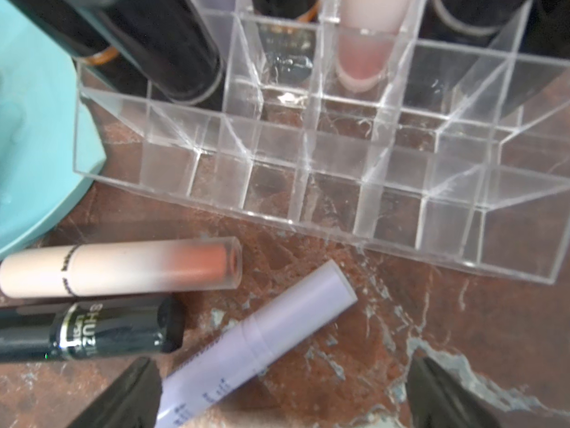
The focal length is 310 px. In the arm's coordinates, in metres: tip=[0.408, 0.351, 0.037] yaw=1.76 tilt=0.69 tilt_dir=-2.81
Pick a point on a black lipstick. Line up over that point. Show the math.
Black lipstick: pixel (75, 332)
Where the gripper would land: (289, 356)
Gap right in the picture: about -0.076 m
Gap up in the picture: about 0.007 m
Picture right, in the arm's axes = (cos(yaw), sin(yaw)) = (cos(1.76), sin(1.76)) = (-0.188, 0.982)
Picture up, in the arm's axes = (-sin(yaw), cos(yaw)) = (-0.982, -0.188)
Move = gap right * picture right + gap up * picture up = -0.076 * (-0.188, 0.982) + 0.007 * (-0.982, -0.188) = (0.007, -0.076) m
Goal = tip + move = (0.408, 0.351) + (0.007, -0.076) = (0.415, 0.275) m
Distance to move = sqrt(0.007^2 + (-0.076)^2) = 0.076 m
Lined up before moving (within 0.02 m)? 0.076 >= 0.02, so no
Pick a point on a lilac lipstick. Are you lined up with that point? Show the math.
Lilac lipstick: pixel (257, 341)
Where the gripper would land: (289, 356)
Gap right in the picture: about -0.011 m
Gap up in the picture: about 0.006 m
Picture right, in the arm's axes = (cos(yaw), sin(yaw)) = (cos(1.76), sin(1.76)) = (-0.188, 0.982)
Picture up, in the arm's axes = (-sin(yaw), cos(yaw)) = (-0.982, -0.188)
Move = gap right * picture right + gap up * picture up = -0.011 * (-0.188, 0.982) + 0.006 * (-0.982, -0.188) = (-0.004, -0.012) m
Goal = tip + move = (0.408, 0.351) + (-0.004, -0.012) = (0.404, 0.339) m
Distance to move = sqrt((-0.004)^2 + (-0.012)^2) = 0.013 m
Lined up (within 0.02 m)? 0.013 < 0.02, so yes
